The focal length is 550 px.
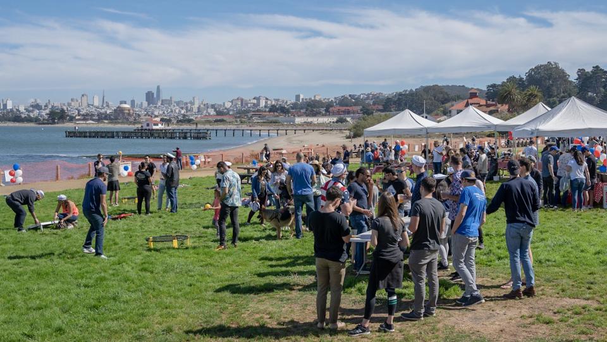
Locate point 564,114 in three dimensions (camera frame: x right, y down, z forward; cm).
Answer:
(758, -164, 1608)

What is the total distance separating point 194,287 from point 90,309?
1.51m

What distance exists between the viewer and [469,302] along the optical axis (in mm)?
6922

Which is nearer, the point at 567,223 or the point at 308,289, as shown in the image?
the point at 308,289

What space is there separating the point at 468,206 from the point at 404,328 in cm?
171

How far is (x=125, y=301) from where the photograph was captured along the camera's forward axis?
785cm

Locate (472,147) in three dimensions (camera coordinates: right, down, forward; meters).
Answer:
(8.27, -1.13, 27.11)

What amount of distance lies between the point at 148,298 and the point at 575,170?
33.3 ft

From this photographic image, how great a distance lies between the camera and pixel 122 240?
38.9 ft

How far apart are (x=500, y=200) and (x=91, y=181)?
7.05 metres

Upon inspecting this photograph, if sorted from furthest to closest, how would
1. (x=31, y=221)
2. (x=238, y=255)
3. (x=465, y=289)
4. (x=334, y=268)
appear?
1. (x=31, y=221)
2. (x=238, y=255)
3. (x=465, y=289)
4. (x=334, y=268)

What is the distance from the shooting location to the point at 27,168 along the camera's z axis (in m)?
33.2

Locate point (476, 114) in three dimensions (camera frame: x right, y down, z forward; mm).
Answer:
(6820, -2232, 21875)

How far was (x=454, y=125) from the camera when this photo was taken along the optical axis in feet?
69.6

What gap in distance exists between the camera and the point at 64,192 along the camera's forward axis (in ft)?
66.3

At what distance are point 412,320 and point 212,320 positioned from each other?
245 cm

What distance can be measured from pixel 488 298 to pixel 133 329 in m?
4.49

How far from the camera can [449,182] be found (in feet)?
29.1

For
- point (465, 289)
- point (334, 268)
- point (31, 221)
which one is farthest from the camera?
point (31, 221)

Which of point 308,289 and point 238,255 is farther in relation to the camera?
point 238,255

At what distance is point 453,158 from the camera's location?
856 cm

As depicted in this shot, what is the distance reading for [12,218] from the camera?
49.0 feet
